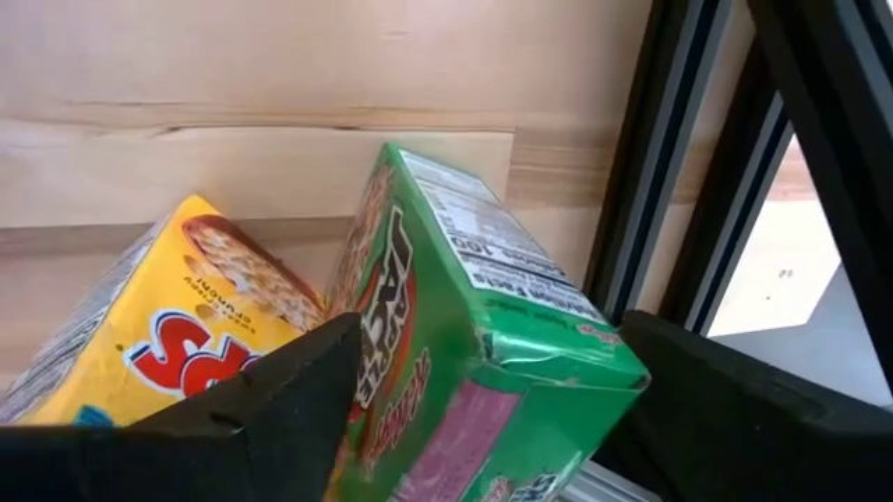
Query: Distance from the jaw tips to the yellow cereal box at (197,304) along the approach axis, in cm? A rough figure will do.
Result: About 2cm along the axis.
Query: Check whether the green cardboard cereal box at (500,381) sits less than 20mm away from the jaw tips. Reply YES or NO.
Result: NO
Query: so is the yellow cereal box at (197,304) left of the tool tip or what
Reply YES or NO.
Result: YES
